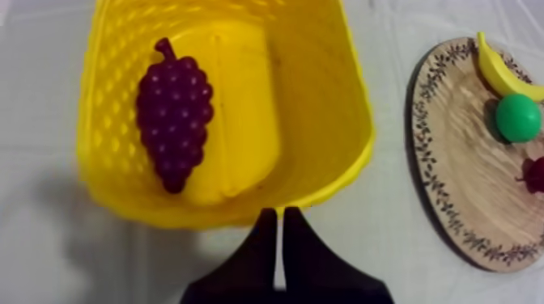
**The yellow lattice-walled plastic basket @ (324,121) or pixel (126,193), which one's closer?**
Pixel (126,193).

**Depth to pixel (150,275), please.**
10.1 inches.

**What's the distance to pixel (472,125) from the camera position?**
13.3 inches.

